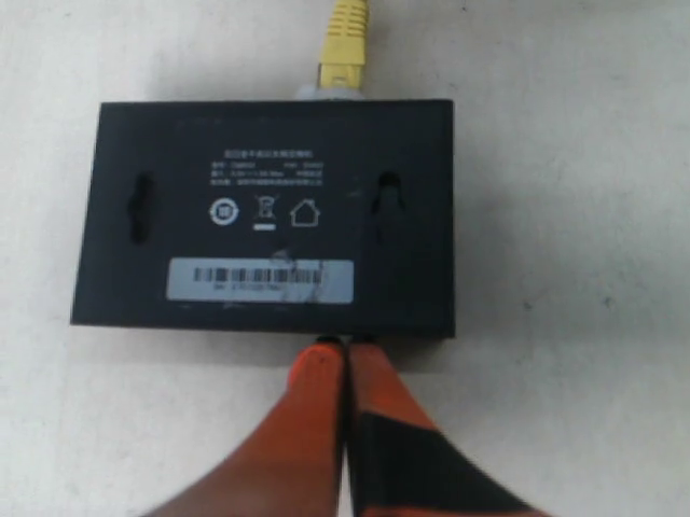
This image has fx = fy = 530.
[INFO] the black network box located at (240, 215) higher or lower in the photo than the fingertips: higher
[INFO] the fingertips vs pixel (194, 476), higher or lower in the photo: higher
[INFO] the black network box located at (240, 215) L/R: left
